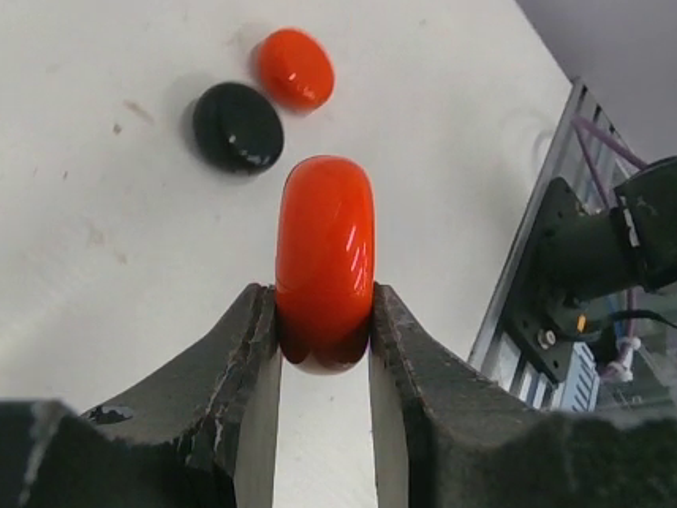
The true length of the red disc near (326, 216), not its pixel size, is 4.4 cm.
Weighing the round black cup-like disc near (238, 127) against the red disc near (326, 216) for camera distance, the nearer is the red disc.
Measured across, the red disc near (326, 216) comes to 1.9 cm.
The breadth of the round black cup-like disc near (238, 127) is about 4.4 cm.
